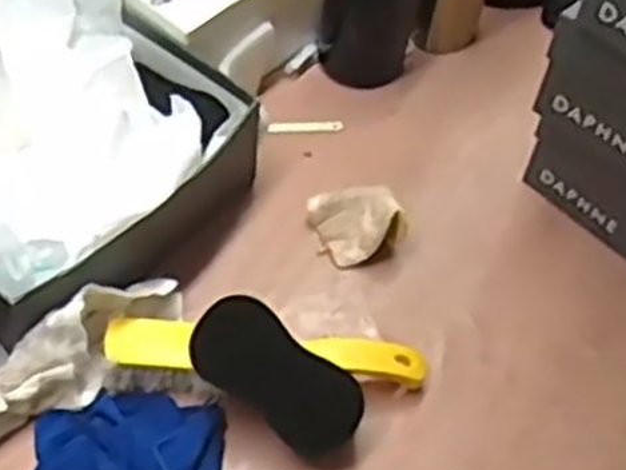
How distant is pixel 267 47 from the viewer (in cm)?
87.5

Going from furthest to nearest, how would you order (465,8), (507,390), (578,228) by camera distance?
1. (465,8)
2. (578,228)
3. (507,390)

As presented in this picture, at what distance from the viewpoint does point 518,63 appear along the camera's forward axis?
0.925m

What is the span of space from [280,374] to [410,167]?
27.0 centimetres

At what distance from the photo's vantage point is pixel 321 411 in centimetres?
68.5

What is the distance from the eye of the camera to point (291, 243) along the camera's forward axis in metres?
0.802

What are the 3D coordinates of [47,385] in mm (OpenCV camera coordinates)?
(-183, 104, 676)

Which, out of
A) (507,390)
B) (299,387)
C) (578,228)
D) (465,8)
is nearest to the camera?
(299,387)

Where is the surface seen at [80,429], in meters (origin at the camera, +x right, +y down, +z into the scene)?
(-0.158, 0.133, 0.670)

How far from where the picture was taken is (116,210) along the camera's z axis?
2.223ft

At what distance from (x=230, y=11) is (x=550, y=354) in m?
0.368

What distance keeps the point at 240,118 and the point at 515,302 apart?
0.824 feet

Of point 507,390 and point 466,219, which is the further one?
point 466,219

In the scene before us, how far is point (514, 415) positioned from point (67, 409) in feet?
1.046

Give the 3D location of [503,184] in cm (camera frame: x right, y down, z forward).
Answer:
(15.4, -4.0, 85.9)

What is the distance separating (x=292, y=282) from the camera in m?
0.781

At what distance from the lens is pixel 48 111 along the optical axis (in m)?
0.759

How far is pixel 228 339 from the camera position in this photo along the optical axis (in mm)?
671

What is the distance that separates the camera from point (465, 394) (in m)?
0.747

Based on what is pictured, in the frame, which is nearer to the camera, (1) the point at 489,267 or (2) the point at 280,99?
(1) the point at 489,267

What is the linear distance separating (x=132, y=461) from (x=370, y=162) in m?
0.344

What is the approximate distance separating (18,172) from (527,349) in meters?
0.400

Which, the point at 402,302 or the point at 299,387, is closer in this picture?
the point at 299,387
